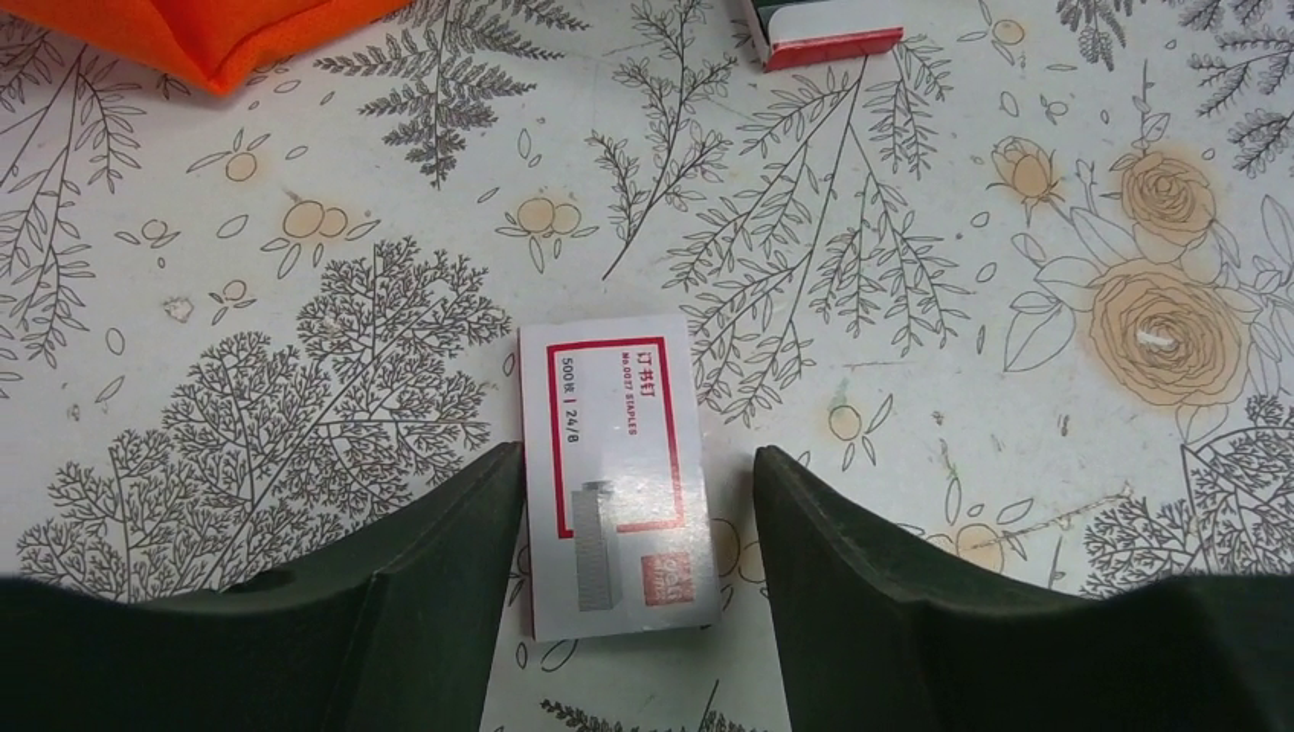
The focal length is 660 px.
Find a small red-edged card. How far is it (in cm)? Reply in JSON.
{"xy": [811, 31], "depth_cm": 17.7}
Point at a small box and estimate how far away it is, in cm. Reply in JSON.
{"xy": [621, 552], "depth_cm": 13.9}
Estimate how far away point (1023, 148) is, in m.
0.181
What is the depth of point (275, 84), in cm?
17.9
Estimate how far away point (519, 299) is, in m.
0.164
